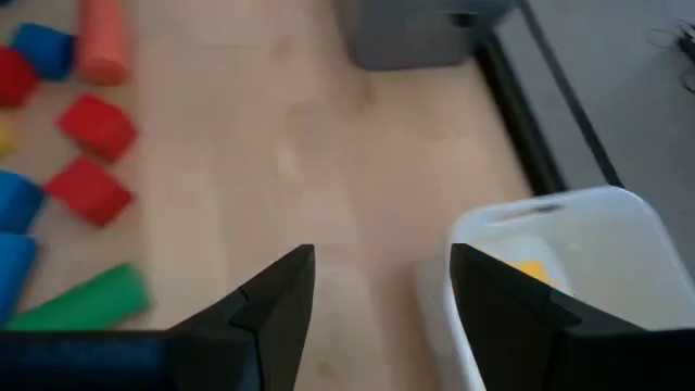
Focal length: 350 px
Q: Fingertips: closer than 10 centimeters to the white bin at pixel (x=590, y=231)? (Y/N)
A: N
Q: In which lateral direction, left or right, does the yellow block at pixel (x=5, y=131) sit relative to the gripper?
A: I'd say left.
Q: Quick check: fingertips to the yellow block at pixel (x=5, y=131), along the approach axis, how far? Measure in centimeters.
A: Around 14 centimeters to go.
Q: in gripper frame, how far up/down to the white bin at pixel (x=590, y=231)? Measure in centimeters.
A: The gripper should go 5 centimeters down.
